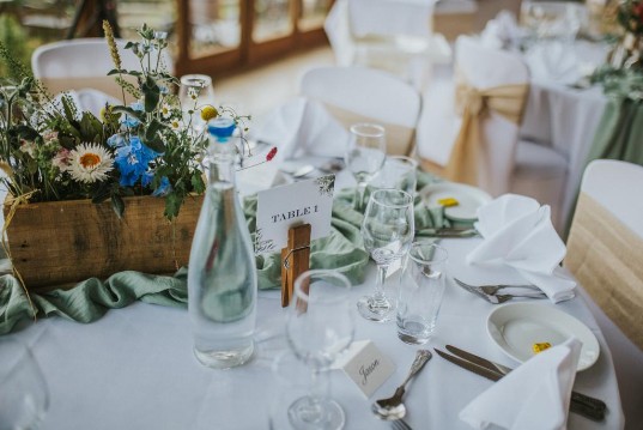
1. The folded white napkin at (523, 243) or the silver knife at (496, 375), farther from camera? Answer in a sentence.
The folded white napkin is more distant.
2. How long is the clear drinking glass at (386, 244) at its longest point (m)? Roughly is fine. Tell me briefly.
Looks like 0.2 metres.
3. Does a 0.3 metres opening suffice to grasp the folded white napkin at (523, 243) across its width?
Yes.
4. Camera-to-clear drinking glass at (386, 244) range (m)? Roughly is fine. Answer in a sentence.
It's about 1.2 metres away.
